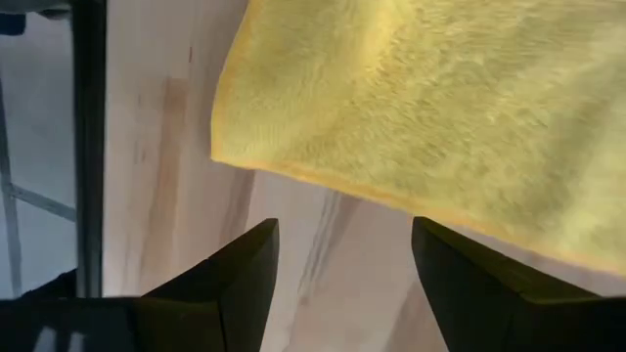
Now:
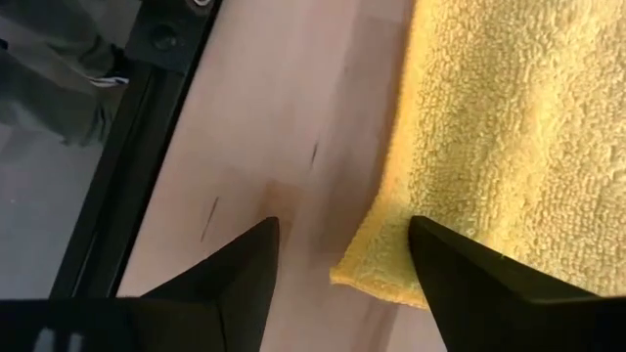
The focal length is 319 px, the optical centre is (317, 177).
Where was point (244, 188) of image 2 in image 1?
[153, 108]
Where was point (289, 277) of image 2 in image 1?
[186, 163]
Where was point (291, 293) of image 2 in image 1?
[189, 173]
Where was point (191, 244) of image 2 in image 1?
[134, 144]
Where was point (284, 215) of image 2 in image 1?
[177, 124]
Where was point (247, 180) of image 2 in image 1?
[154, 103]
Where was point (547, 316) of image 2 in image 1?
on the gripper
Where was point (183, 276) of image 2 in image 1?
on the gripper
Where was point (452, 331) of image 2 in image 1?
on the gripper
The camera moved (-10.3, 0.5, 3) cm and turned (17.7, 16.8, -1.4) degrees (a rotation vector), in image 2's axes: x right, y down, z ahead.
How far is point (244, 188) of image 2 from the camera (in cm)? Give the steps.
Same point in image 1: (153, 108)
Lens distortion: small
With the camera's turn undone = (153, 108) rotated by (-17.7, -16.8, 1.4) degrees = (16, 198)
Disparity in x = 16 − 244 = -228 px
Pixels from centre = 16 − 317 = -301 px
Depth = (focal length × move right − pixels from centre × move ahead) / disparity = (319 × (-10.3) − (-301) × 3) / (-228) = (-3285.7 − (-903)) / (-228) = -2382.7 / (-228) = 10.5 cm
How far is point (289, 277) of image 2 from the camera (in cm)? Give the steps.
Same point in image 1: (186, 163)
Lens distortion: small
With the camera's turn undone = (186, 163) rotated by (-17.7, -16.8, 1.4) degrees = (48, 266)
Disparity in x = 48 − 289 = -241 px
Pixels from centre = 48 − 317 = -269 px
Depth = (focal length × move right − pixels from centre × move ahead) / disparity = (319 × (-10.3) − (-269) × 3) / (-241) = (-3285.7 − (-807)) / (-241) = -2478.7 / (-241) = 10.3 cm
